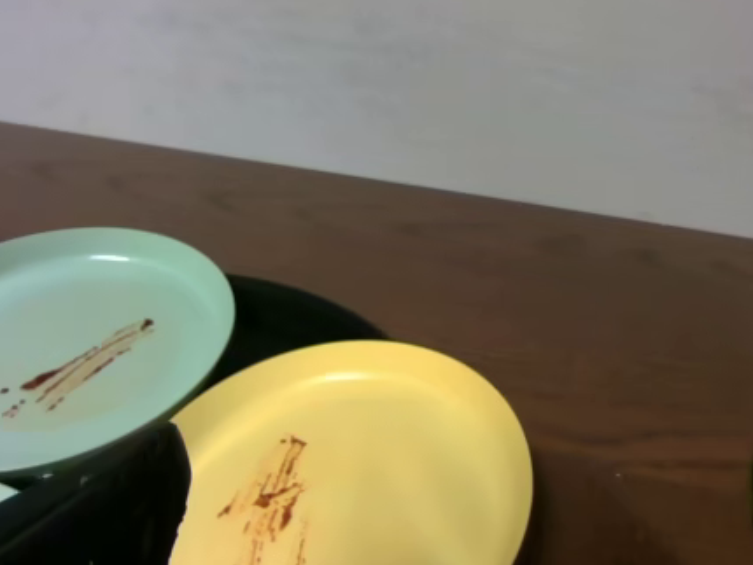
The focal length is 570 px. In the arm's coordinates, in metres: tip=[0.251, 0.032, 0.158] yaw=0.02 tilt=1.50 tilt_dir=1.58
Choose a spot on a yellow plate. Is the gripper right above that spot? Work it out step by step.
Yellow plate: pixel (363, 466)
Spot straight below the gripper: below the picture
Gap right in the picture ≈ -0.040 m
Gap up in the picture ≈ 0.129 m
Picture right, in the arm's axes = (cos(yaw), sin(yaw)) = (cos(0.02), sin(0.02)) = (1.000, 0.020)
Picture up, in the arm's axes = (-sin(yaw), cos(yaw)) = (-0.020, 1.000)
Move = gap right * picture right + gap up * picture up = -0.040 * (1.000, 0.020) + 0.129 * (-0.020, 1.000) = (-0.043, 0.128) m
Goal = tip + move = (0.251, 0.032) + (-0.043, 0.128) = (0.208, 0.160) m
Distance to move = sqrt((-0.043)^2 + 0.128^2) = 0.135 m
Lined up (within 0.02 m)? 0.135 >= 0.02, so no
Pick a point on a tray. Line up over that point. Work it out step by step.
Tray: pixel (282, 313)
Spot straight below the gripper: below the picture
Gap right in the picture ≈ -0.113 m
Gap up in the picture ≈ 0.252 m
Picture right, in the arm's axes = (cos(yaw), sin(yaw)) = (cos(0.02), sin(0.02)) = (1.000, 0.020)
Picture up, in the arm's axes = (-sin(yaw), cos(yaw)) = (-0.020, 1.000)
Move = gap right * picture right + gap up * picture up = -0.113 * (1.000, 0.020) + 0.252 * (-0.020, 1.000) = (-0.118, 0.250) m
Goal = tip + move = (0.251, 0.032) + (-0.118, 0.250) = (0.133, 0.282) m
Distance to move = sqrt((-0.118)^2 + 0.250^2) = 0.276 m
Lined up before moving (within 0.02 m)? 0.276 >= 0.02, so no
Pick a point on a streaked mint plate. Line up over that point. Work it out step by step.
Streaked mint plate: pixel (65, 359)
Spot straight below the gripper: below the picture
Gap right in the picture ≈ -0.218 m
Gap up in the picture ≈ 0.188 m
Picture right, in the arm's axes = (cos(yaw), sin(yaw)) = (cos(0.02), sin(0.02)) = (1.000, 0.020)
Picture up, in the arm's axes = (-sin(yaw), cos(yaw)) = (-0.020, 1.000)
Move = gap right * picture right + gap up * picture up = -0.218 * (1.000, 0.020) + 0.188 * (-0.020, 1.000) = (-0.222, 0.184) m
Goal = tip + move = (0.251, 0.032) + (-0.222, 0.184) = (0.029, 0.216) m
Distance to move = sqrt((-0.222)^2 + 0.184^2) = 0.288 m
Lined up before moving (within 0.02 m)? 0.288 >= 0.02, so no
